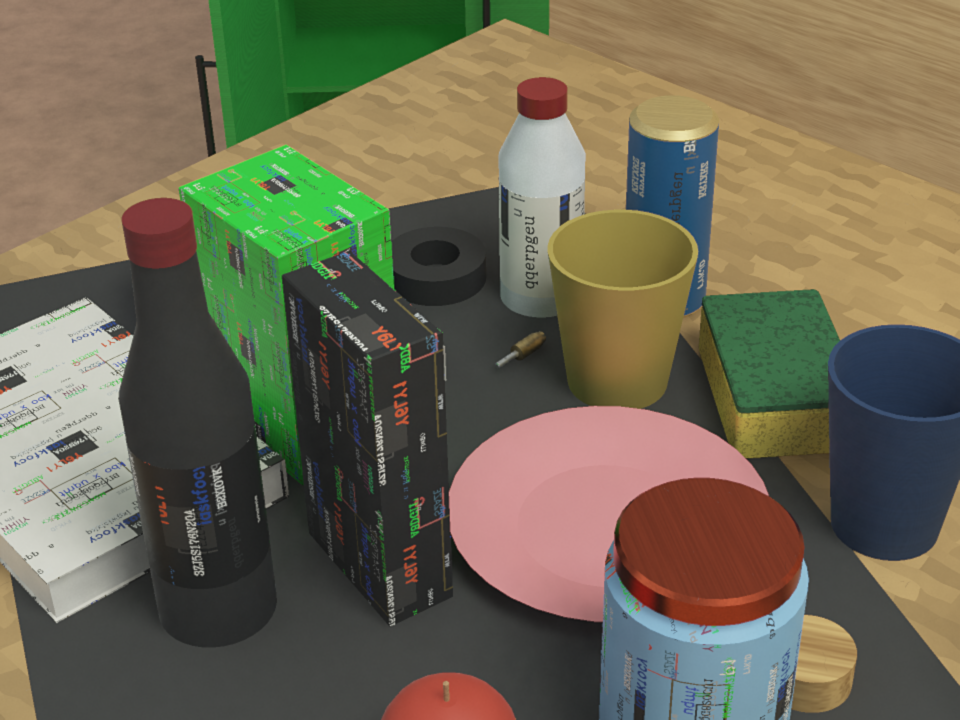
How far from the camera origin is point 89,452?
0.90 m

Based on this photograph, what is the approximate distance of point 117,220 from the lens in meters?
1.15

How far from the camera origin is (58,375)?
953 mm

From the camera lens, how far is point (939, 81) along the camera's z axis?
1207mm

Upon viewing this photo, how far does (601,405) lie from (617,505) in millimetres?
89

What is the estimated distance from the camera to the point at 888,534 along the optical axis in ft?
2.76

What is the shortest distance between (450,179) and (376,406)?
0.47 metres

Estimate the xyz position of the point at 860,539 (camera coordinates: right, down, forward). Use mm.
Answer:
(197, 93, 853)

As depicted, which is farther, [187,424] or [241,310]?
[241,310]

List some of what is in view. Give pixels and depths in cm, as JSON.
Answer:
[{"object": "plug", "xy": [523, 348], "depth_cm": 99.8}, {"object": "box", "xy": [371, 433], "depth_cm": 75.4}]

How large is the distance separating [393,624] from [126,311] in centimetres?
33.6

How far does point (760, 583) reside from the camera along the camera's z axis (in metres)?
0.66

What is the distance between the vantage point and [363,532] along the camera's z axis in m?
0.81

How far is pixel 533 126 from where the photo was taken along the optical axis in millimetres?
974

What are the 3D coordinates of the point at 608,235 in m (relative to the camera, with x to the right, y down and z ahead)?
(0.076, -0.073, 0.967)

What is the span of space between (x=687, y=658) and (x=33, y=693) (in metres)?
0.33

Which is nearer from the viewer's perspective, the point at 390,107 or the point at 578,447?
the point at 578,447

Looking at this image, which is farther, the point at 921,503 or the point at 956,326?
the point at 956,326
